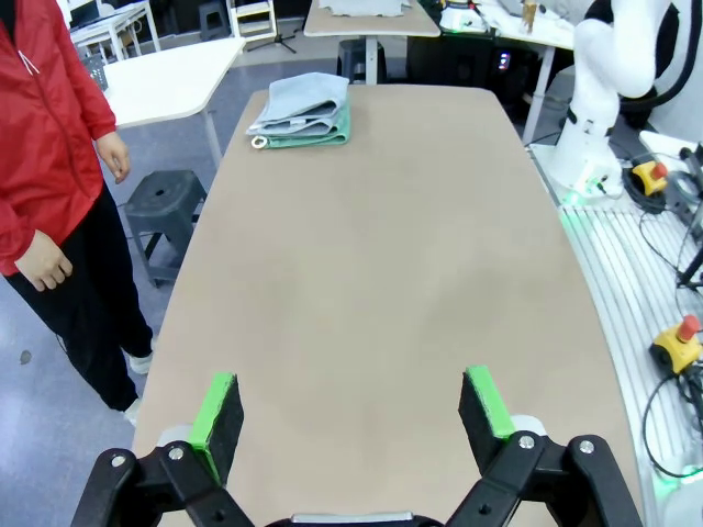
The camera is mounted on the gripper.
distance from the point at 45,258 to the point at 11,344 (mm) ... 1519
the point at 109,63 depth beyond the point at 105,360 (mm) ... 2153
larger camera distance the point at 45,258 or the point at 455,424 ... point at 45,258
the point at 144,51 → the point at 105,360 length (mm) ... 4561
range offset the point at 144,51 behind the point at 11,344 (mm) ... 2438
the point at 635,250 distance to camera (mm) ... 739
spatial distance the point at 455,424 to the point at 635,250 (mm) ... 661
